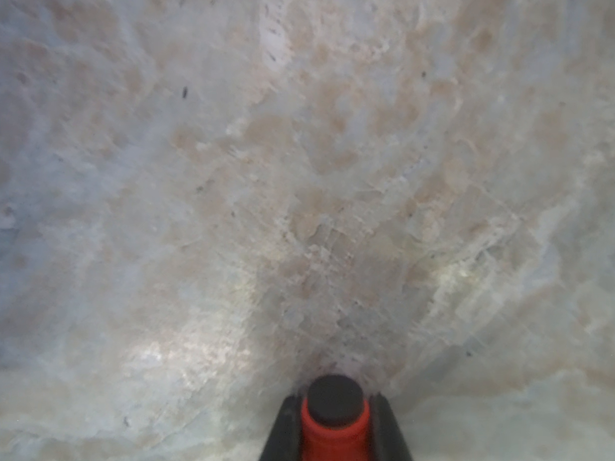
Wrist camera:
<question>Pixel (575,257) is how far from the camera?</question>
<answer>83 mm</answer>
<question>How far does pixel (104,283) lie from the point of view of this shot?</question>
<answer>98 mm</answer>
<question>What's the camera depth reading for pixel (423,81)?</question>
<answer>79 mm</answer>
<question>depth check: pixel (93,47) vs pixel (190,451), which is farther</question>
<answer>Pixel (190,451)</answer>
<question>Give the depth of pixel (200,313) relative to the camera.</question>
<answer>97 mm</answer>
